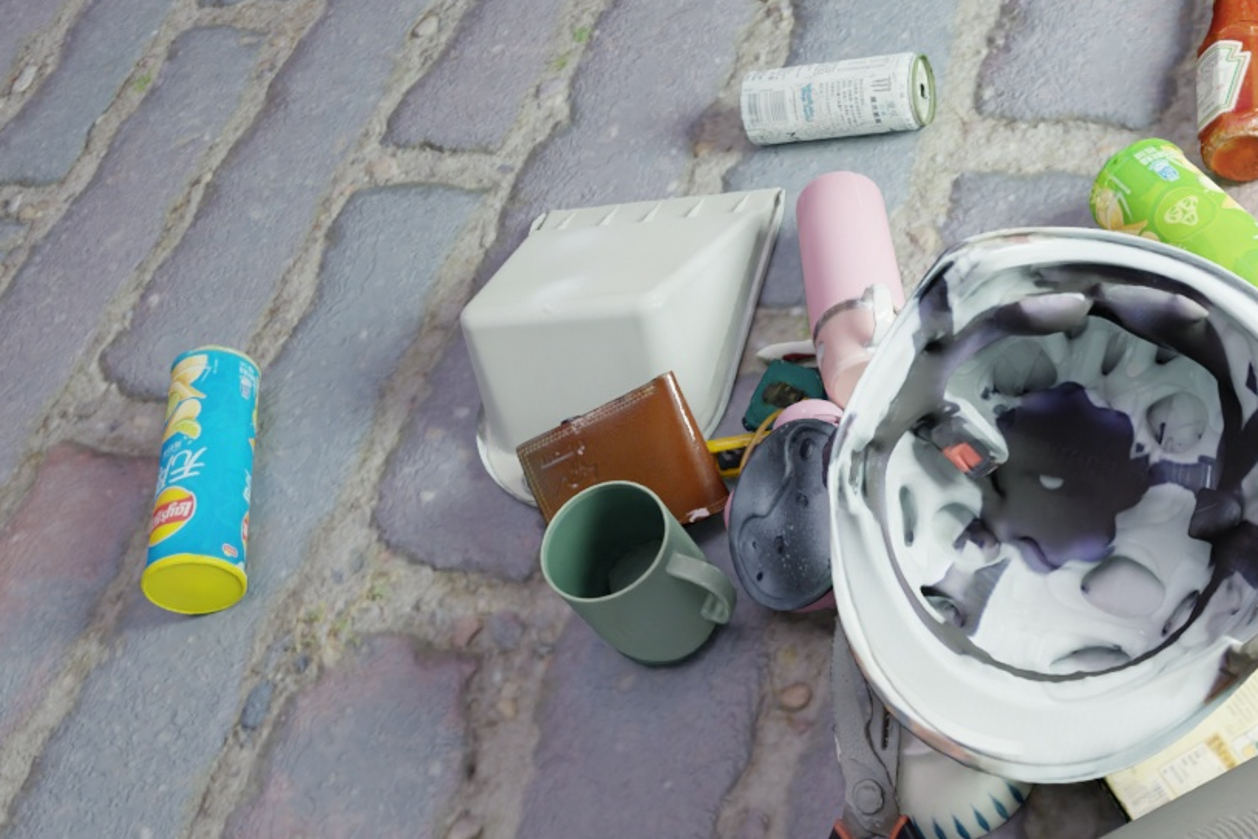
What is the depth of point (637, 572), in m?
0.832
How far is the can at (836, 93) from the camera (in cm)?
110.2
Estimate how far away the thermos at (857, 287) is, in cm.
95.3
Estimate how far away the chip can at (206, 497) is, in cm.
109.4
